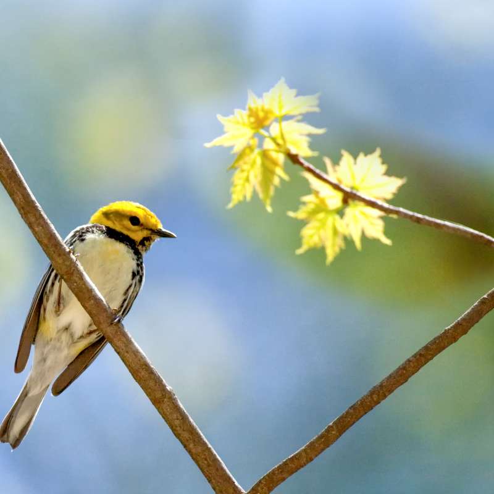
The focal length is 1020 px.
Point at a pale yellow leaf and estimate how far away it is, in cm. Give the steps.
Pixel: (367, 175)
Opposite edges: (339, 163), (397, 189)
Size in pixels = sqrt((397 - 339)**2 + (189 - 163)**2) = 64 px
Real size ~ 2.5 cm
Distance = focal length * real size / size in pixels = 1020 * 2.5 / 64 = 39.8 cm
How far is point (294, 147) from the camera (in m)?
0.395
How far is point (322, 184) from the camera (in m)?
0.396
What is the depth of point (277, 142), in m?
0.391
